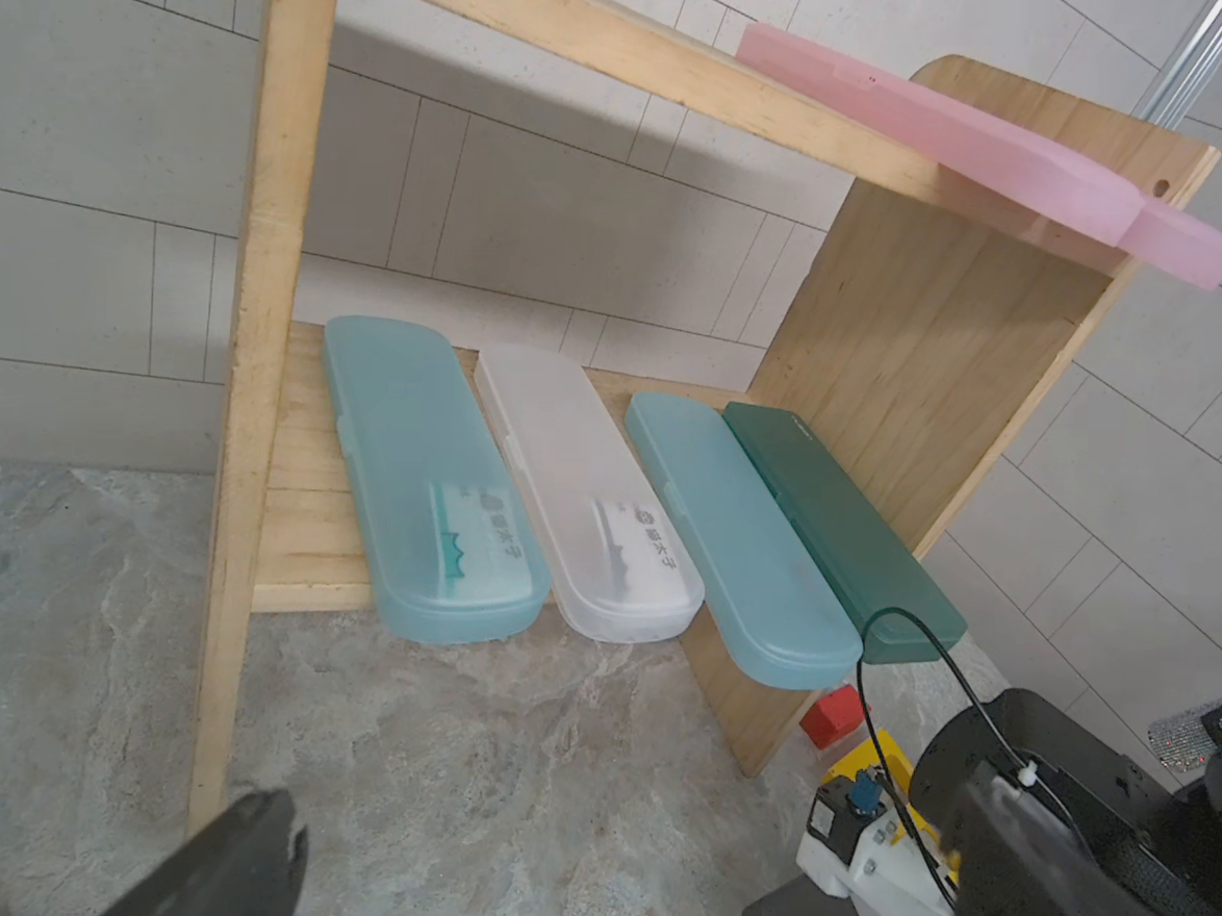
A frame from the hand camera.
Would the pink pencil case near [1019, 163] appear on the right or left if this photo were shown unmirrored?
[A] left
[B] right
[B]
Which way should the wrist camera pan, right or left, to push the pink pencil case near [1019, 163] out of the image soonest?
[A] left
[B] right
[A]
